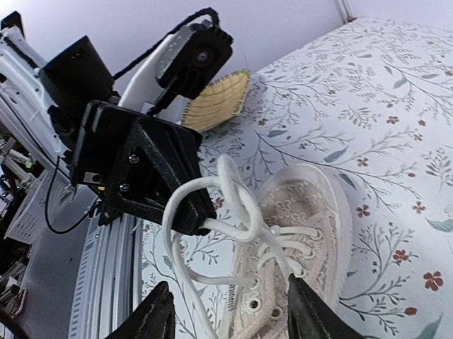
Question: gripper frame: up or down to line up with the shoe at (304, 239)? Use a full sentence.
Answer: In the gripper's frame, pointing straight at the shoe at (304, 239) requires the gripper to move down.

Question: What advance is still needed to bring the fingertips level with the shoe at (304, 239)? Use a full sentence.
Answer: The shoe at (304, 239) lies ahead of the gripper tips, along the gripper axis, by 5.9 centimeters.

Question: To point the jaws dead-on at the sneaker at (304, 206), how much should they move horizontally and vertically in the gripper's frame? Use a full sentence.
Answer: The alignment correction needed for the sneaker at (304, 206) in the tool frame is 6.2 centimeters to the right and 2.3 centimeters down.

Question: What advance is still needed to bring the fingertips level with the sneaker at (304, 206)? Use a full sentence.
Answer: The sneaker at (304, 206) lies ahead of the gripper tips, along the gripper axis, by 9.6 centimeters.

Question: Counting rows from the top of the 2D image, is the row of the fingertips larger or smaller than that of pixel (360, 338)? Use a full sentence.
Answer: The row number is smaller for the fingertips.

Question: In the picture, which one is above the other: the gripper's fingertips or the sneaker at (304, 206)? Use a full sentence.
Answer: The sneaker at (304, 206) appears above the gripper's fingertips in the picture.

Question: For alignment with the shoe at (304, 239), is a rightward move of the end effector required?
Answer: yes

